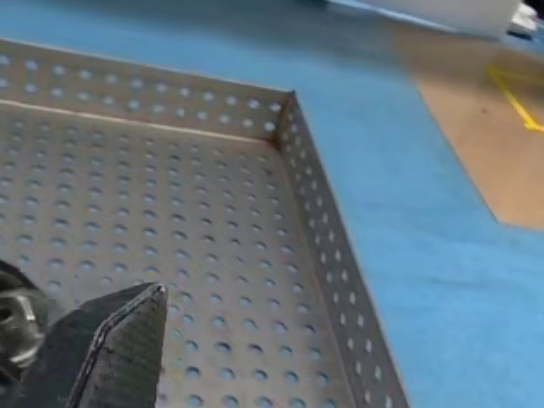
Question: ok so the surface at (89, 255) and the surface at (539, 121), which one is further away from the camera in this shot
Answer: the surface at (539, 121)

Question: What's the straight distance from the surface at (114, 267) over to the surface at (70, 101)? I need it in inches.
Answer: approximately 5.6 inches

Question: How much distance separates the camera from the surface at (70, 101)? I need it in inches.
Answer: approximately 16.5 inches

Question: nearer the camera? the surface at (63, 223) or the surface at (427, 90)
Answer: the surface at (63, 223)

